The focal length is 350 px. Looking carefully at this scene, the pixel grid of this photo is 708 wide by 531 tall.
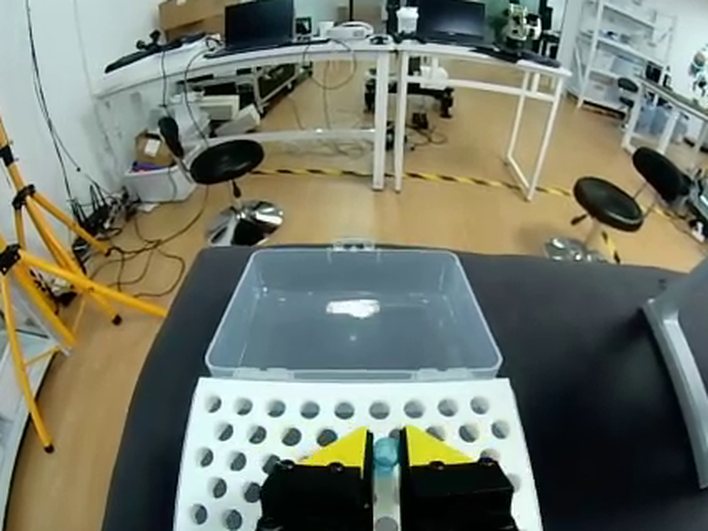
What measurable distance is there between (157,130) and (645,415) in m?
2.706

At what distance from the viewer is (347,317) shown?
21.8 centimetres

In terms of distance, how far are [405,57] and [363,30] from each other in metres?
0.208

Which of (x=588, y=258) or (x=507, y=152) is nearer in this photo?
(x=588, y=258)

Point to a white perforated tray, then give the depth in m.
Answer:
(225, 455), 0.110 m

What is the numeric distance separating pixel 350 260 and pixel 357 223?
136.8 centimetres

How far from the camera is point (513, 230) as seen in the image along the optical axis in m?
1.531

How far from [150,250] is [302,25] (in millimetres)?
3654

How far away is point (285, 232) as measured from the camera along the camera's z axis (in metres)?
1.561

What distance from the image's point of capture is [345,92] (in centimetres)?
312.3

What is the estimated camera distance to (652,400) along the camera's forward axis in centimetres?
17.2

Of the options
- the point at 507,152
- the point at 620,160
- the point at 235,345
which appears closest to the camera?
the point at 235,345

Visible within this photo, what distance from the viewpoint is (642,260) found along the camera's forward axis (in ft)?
4.538

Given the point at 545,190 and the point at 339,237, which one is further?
the point at 545,190

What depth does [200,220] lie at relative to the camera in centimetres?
167.7

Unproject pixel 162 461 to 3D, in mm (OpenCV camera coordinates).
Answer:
(-115, 111, 162)

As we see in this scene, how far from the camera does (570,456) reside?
156 mm

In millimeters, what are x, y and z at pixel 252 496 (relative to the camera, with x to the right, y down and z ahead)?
(-38, 81, 103)

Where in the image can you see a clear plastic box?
(335,317)
